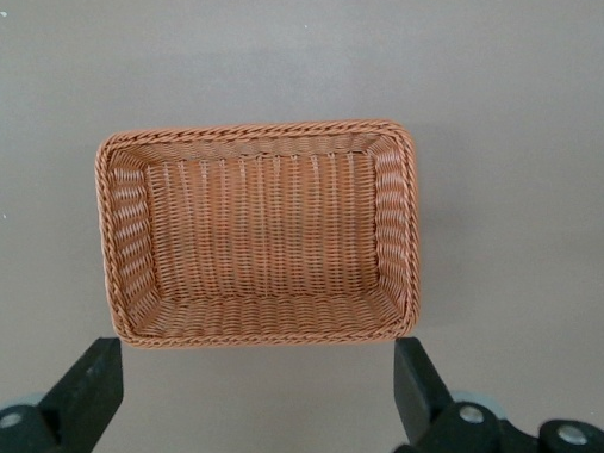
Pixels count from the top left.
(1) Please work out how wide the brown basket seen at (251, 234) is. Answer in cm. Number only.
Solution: 23.8
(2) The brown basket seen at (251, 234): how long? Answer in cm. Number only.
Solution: 33.8
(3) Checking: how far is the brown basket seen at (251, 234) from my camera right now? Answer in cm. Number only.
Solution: 55.6
